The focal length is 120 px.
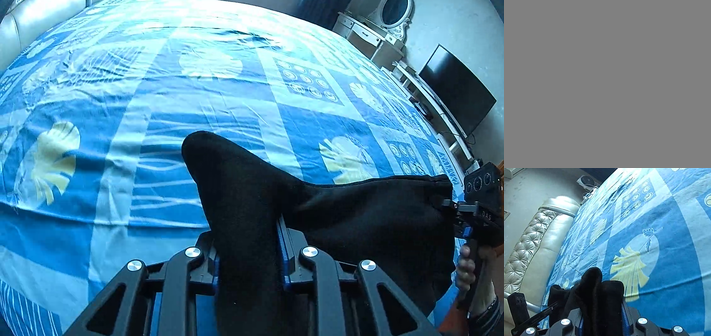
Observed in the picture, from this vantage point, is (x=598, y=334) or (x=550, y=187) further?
(x=550, y=187)

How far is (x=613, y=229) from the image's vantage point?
38.0 centimetres

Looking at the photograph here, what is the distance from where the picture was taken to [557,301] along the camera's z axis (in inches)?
10.78

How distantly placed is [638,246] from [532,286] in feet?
3.62

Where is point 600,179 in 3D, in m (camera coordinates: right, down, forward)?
(-0.155, -1.842, 2.581)

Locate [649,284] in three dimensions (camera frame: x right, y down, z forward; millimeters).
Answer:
(64, 47, 166)

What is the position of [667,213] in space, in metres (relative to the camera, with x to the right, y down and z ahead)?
(0.117, -0.081, 0.206)

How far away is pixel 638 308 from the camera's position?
15.8 cm

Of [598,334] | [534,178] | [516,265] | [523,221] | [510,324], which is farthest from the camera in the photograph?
[534,178]

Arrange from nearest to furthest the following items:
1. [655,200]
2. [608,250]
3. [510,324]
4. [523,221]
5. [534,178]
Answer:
[655,200]
[608,250]
[510,324]
[523,221]
[534,178]

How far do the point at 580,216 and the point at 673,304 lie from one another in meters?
1.35

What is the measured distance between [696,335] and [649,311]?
7.6 centimetres

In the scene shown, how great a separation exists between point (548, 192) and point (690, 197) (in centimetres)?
237.9

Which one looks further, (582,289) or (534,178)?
(534,178)

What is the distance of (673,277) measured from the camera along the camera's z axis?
0.14m

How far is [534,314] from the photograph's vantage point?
2.688ft

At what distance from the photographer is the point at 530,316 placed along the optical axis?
79.3 cm

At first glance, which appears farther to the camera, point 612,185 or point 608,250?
point 612,185

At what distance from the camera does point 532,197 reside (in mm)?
1654

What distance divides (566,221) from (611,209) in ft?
3.77

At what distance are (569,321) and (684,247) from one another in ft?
0.54

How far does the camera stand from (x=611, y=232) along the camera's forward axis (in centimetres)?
37.8

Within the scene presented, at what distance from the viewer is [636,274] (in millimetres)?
198
